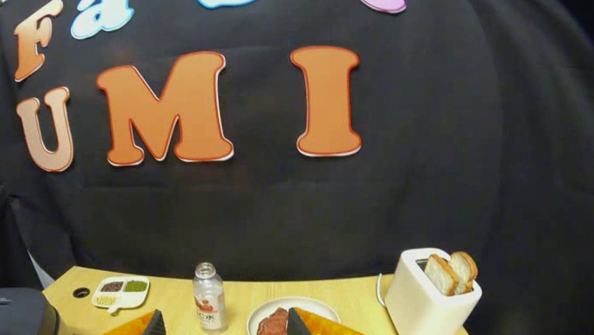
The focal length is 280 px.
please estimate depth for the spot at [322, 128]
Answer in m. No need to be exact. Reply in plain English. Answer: Looks like 0.66 metres.
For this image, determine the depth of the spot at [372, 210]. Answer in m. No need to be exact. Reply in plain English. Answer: 0.72 metres, roughly.
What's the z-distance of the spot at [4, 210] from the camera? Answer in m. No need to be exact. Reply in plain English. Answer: Estimated at 0.62 metres.
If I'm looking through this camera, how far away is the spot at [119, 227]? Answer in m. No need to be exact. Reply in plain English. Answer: About 0.69 metres from the camera.
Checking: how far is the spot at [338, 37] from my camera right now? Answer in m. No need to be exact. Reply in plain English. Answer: Close to 0.61 metres.
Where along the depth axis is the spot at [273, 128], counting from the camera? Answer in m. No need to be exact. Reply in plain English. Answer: Around 0.65 metres.
